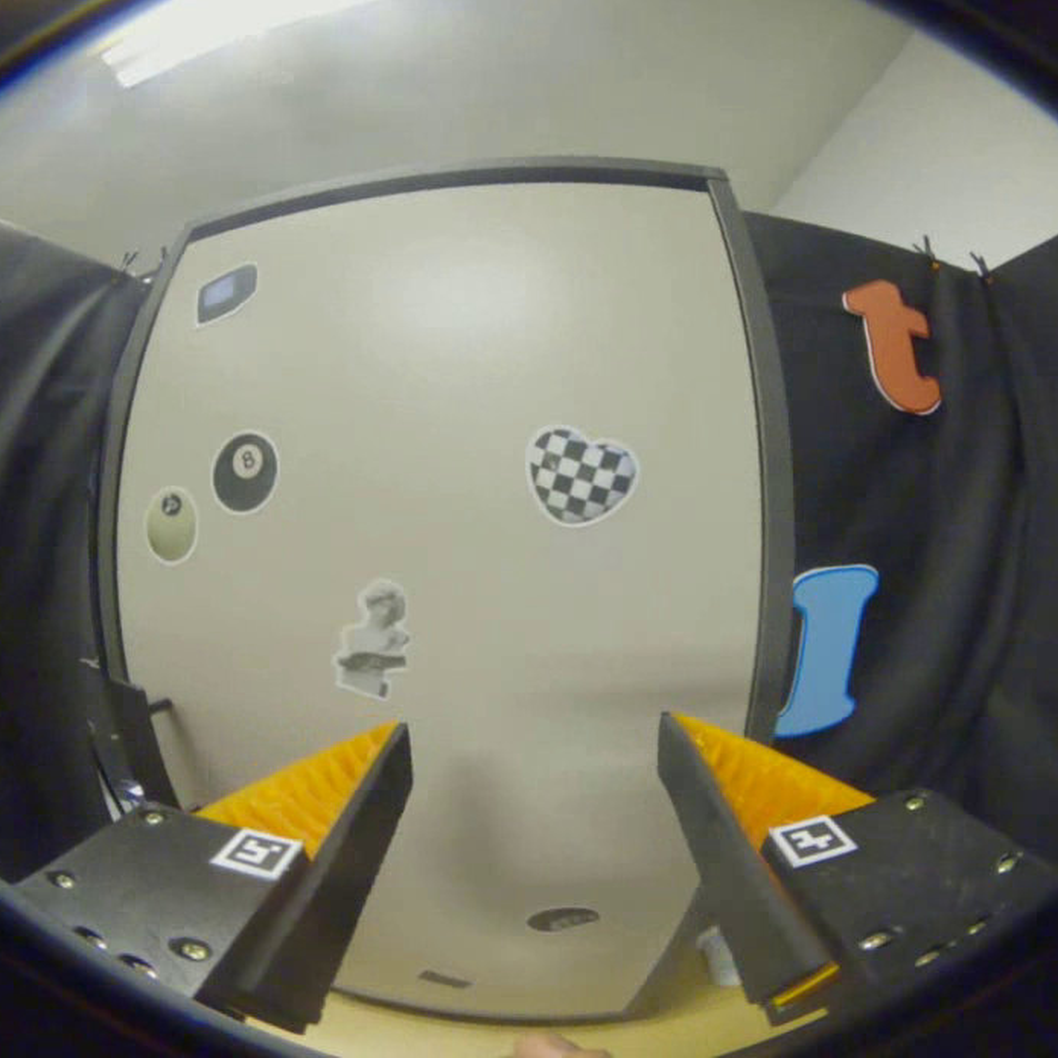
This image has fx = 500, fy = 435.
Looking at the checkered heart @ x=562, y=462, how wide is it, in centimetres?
4.6
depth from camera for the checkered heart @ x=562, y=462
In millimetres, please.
220
